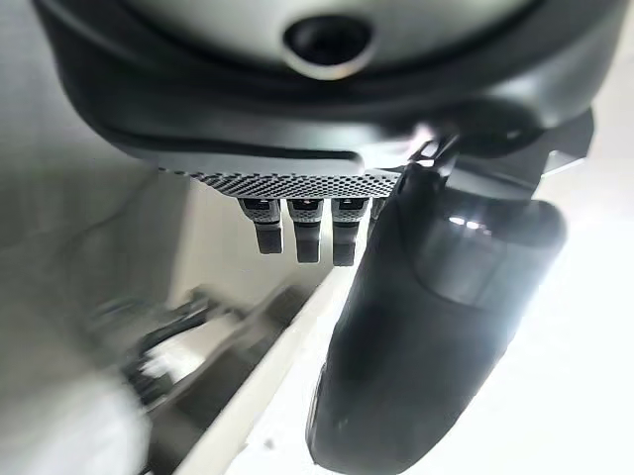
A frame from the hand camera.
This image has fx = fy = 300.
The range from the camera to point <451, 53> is 1.8 inches.
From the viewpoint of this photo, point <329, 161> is 2.5 inches away.
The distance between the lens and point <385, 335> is 2.6 inches.
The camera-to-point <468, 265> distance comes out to 2.1 inches.
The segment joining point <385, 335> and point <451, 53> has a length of 2.1 inches.
